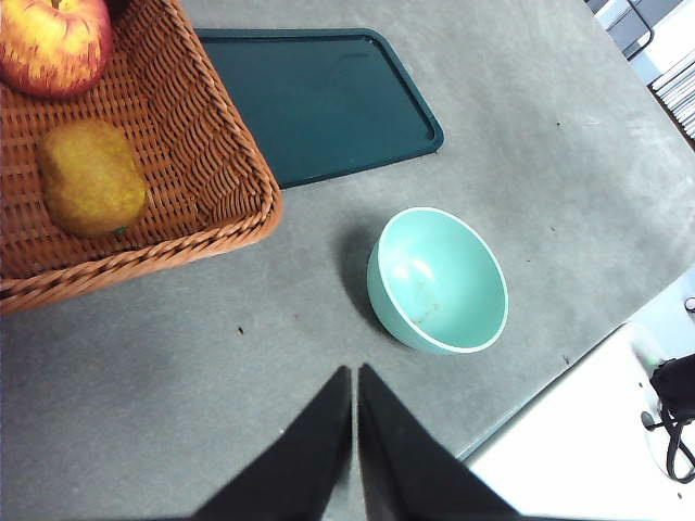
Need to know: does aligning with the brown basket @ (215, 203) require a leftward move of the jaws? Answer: Yes
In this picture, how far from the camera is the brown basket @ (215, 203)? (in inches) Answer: It's roughly 14 inches from the lens.
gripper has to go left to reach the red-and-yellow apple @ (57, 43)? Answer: Yes
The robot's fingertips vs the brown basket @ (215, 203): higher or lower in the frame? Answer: In the frame, the robot's fingertips appear lower than the brown basket @ (215, 203).
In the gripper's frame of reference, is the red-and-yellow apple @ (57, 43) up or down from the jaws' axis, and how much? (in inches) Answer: Roughly 4 inches up.
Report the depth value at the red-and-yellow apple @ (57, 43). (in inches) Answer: I'd say 11 inches.
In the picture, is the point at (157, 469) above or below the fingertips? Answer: In the picture, the point at (157, 469) is below the fingertips.
